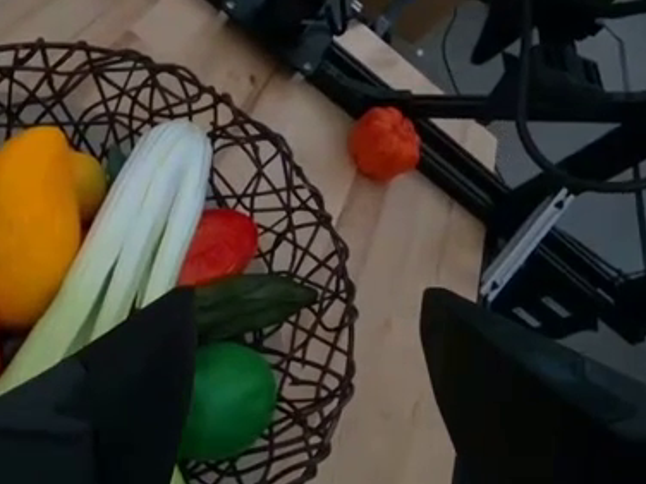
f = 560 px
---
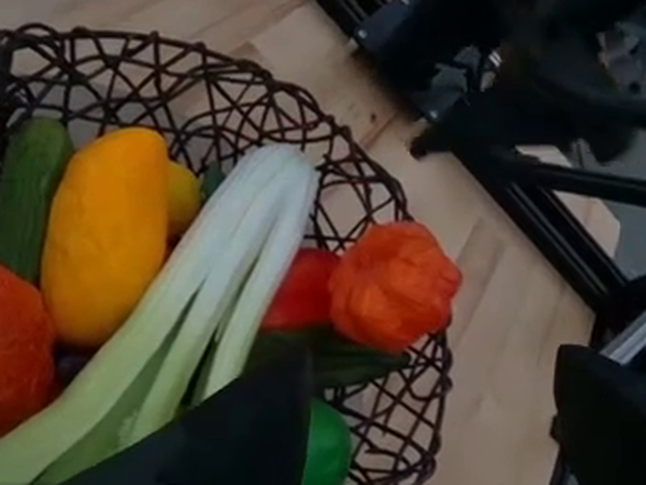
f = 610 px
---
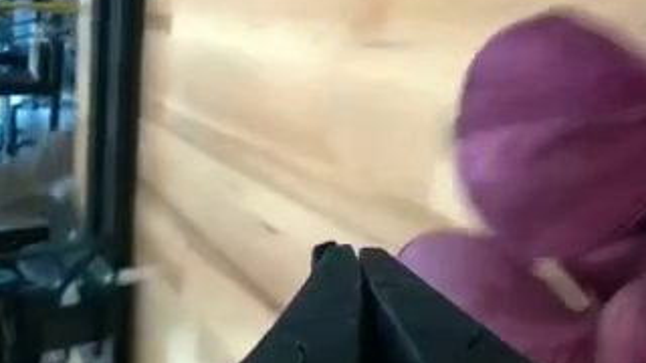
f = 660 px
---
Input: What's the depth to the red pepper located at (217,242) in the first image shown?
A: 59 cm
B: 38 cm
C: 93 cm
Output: B
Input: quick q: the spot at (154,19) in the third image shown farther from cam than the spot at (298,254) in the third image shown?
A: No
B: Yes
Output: B
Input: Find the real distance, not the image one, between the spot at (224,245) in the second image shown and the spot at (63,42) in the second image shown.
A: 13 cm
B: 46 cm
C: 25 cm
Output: A
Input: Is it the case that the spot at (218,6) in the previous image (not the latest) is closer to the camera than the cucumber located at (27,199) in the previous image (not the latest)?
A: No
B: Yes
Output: A
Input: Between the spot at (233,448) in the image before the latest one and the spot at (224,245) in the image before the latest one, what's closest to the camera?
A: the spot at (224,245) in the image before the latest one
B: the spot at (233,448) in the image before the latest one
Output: B
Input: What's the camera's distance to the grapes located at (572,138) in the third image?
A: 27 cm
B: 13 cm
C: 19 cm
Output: B
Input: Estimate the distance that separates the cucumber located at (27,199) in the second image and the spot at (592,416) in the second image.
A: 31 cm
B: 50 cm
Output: A
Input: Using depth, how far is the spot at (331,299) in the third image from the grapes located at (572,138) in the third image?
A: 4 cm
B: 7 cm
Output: B
